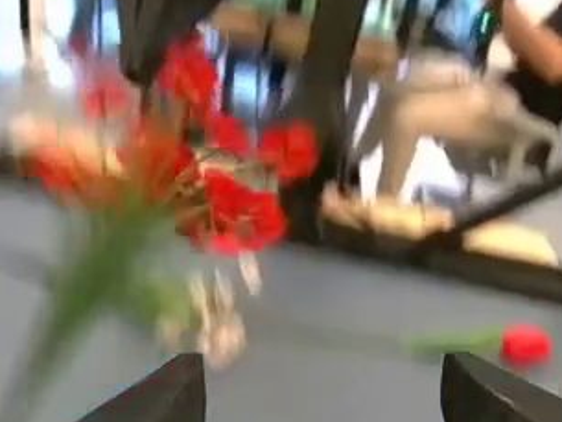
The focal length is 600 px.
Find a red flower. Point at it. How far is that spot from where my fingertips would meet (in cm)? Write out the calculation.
Where the fingertips would meet: at (324, 383), depth: about 11.0 cm
Red flower: at (524, 339), depth: about 59.1 cm
Ahead = object depth - fingertip depth = 59.1 - 11.0 = 48.1 cm
Right of the fingertips: about 24.3 cm
Down from the fingertips: about 4.2 cm
Distance = sqrt(ahead^2 + right^2 + down^2) = sqrt(48.1^2 + 24.3^2 + 4.2^2) = 54.1 cm
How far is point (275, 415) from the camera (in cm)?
47.5
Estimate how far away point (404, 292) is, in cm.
66.7
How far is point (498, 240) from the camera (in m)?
0.79
